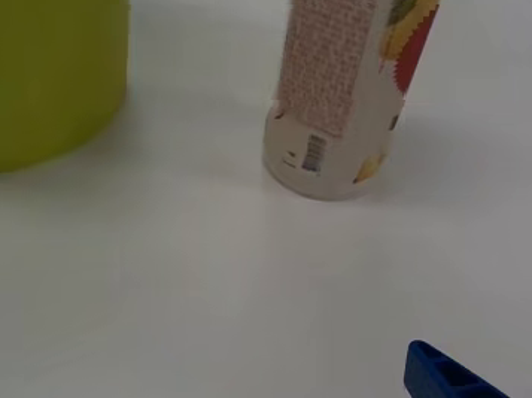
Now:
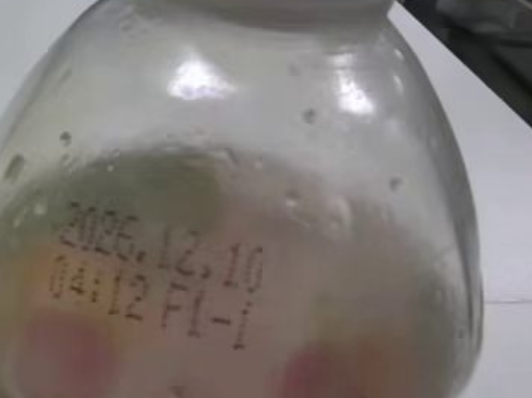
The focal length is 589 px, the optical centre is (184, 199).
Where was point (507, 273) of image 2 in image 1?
out of view
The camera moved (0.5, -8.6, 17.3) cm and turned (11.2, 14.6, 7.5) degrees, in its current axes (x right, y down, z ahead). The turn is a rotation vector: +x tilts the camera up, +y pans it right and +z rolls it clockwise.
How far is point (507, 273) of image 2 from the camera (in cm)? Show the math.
Match in image 1: out of view, so can't triangulate
Depth ~ 31.4 cm
